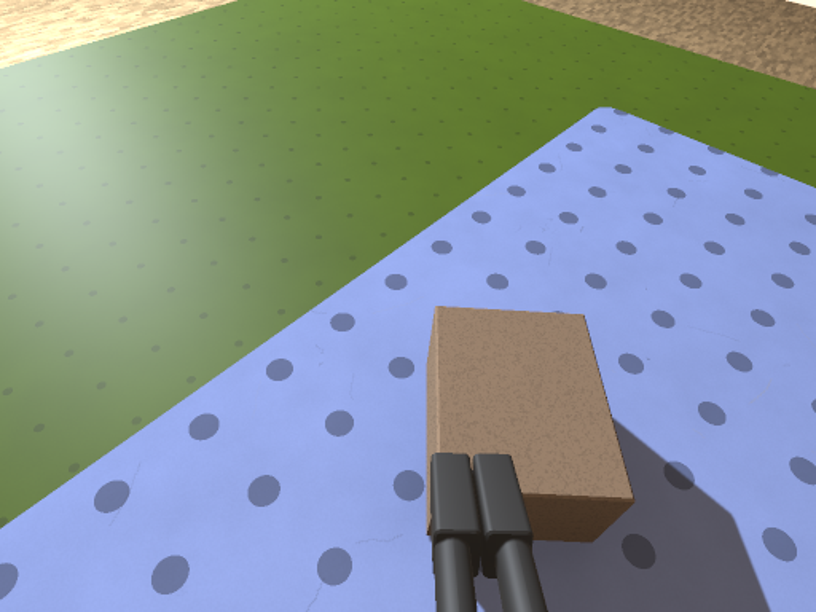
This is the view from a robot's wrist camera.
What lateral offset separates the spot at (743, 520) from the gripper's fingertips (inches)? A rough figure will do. 4 in right
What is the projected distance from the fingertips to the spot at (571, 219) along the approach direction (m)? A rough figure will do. ~0.18 m
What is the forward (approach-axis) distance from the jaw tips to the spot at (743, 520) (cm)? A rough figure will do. ~4 cm
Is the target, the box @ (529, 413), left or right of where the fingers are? right
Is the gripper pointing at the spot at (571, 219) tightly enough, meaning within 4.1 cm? no
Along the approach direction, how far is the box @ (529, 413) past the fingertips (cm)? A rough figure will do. ~3 cm
